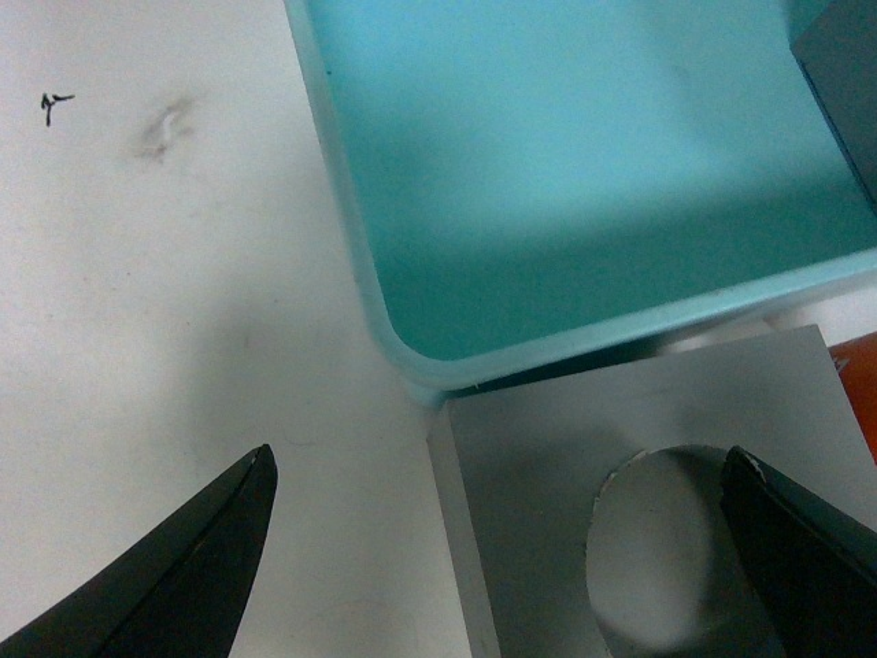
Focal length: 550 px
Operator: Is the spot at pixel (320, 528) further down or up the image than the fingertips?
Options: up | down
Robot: down
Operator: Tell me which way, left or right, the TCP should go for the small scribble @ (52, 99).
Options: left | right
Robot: left
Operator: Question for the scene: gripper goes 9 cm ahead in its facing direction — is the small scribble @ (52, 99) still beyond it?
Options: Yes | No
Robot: Yes
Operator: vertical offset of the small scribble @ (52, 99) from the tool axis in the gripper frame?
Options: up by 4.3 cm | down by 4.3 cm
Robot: up by 4.3 cm
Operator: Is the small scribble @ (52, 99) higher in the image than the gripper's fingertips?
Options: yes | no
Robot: yes
